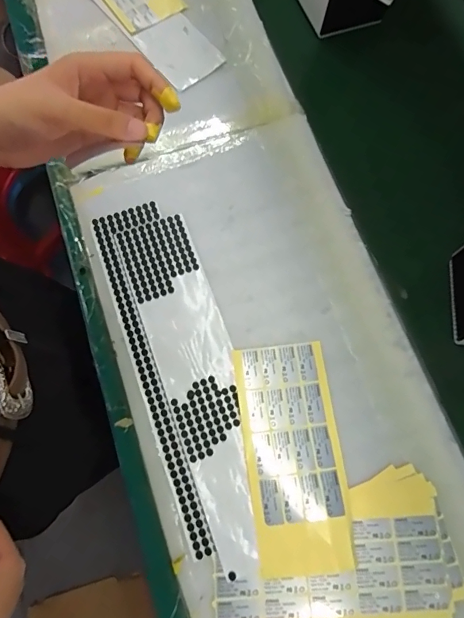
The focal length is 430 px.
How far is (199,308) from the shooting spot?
631 millimetres

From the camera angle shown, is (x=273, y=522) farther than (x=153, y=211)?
No

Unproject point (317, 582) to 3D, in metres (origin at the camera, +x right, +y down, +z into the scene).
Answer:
(0.103, 0.330, 0.537)

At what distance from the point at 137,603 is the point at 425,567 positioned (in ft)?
3.001

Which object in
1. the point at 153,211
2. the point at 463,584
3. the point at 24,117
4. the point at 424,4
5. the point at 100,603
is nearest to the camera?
the point at 24,117

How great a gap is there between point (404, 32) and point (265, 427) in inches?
29.73

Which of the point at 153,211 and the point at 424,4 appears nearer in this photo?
the point at 153,211

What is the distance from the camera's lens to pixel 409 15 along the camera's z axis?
2.637 feet

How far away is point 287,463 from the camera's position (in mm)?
569

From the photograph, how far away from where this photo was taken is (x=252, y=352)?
0.612 m

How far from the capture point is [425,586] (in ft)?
1.757

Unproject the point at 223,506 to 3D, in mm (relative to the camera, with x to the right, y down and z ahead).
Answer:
(-11, 249, 559)

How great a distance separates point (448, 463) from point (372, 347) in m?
0.173

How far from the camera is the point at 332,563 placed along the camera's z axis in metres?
0.532

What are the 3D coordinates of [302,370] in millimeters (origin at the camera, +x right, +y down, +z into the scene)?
(98, 86, 608)

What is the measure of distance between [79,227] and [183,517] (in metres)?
0.438

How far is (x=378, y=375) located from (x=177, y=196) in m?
0.402

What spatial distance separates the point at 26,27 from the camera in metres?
0.781

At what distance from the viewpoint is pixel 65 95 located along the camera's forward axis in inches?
11.15

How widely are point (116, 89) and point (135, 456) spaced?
17.78 inches

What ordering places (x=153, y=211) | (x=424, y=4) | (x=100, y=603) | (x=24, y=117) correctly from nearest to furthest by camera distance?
(x=24, y=117) < (x=153, y=211) < (x=424, y=4) < (x=100, y=603)

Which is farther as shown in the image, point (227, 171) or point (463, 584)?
point (227, 171)

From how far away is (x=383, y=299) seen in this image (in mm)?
636
